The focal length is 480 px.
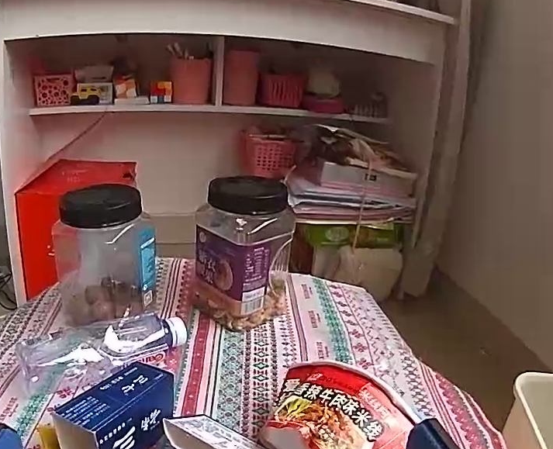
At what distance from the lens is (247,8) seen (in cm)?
86.0

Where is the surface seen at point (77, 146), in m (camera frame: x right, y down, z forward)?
(-0.549, -0.233, 1.251)

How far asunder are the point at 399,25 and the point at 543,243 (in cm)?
53.7

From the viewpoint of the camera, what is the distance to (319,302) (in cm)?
62.9

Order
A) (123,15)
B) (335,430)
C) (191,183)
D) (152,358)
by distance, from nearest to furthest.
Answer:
(335,430)
(152,358)
(123,15)
(191,183)

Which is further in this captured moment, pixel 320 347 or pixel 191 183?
pixel 191 183

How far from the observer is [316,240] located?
1.105 m

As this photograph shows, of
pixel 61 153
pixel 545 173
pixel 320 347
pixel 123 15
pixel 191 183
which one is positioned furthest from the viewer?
pixel 191 183

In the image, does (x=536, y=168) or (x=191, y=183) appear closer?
(x=536, y=168)

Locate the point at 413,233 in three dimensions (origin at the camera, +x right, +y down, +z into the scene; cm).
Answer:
(32.7, 1.6, 111.5)

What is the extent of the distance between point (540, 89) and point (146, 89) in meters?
0.944

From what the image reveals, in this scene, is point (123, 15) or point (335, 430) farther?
point (123, 15)

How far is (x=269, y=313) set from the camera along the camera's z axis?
1.837 ft

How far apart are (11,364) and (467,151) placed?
3.603ft

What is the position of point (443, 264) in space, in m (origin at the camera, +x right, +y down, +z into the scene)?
(0.446, 0.094, 1.221)

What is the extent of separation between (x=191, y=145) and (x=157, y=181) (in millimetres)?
148

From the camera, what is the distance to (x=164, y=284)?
625 millimetres

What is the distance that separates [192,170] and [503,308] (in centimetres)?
92.1

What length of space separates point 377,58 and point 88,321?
3.544 ft

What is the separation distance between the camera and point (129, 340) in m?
0.454

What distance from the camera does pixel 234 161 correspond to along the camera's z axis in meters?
1.397

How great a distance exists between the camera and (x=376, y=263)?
1080 mm

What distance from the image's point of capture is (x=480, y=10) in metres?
0.911
